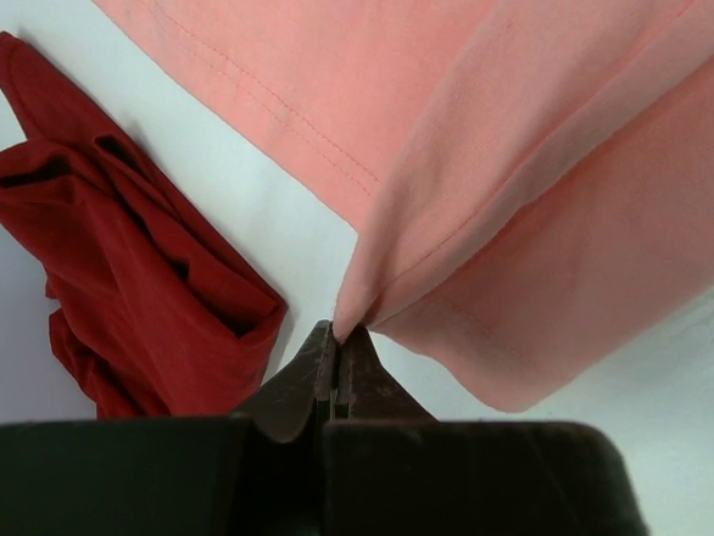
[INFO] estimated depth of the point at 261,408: 8 cm
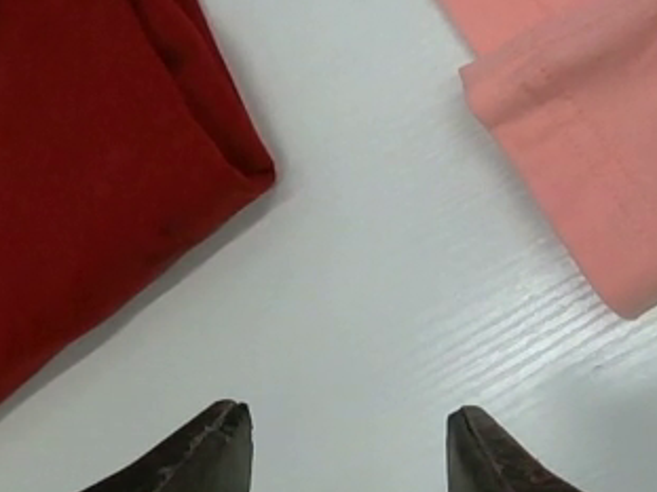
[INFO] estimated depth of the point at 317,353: 28 cm
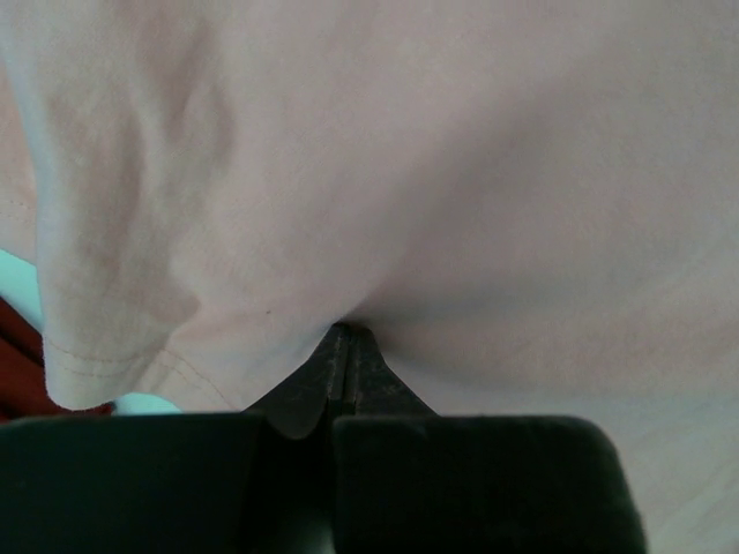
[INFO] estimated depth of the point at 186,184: 14 cm
